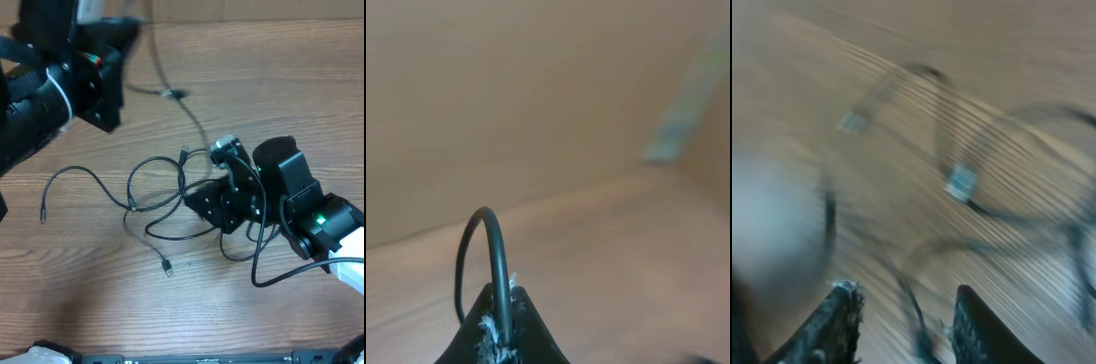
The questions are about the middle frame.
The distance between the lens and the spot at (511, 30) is 0.56 m.
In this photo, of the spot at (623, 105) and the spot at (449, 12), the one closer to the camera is the spot at (449, 12).
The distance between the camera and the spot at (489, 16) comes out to 0.52 m.
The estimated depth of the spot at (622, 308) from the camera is 0.74 m.
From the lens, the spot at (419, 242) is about 0.74 m away.
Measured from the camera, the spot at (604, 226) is 0.91 m away.
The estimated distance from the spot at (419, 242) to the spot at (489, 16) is 0.48 m.
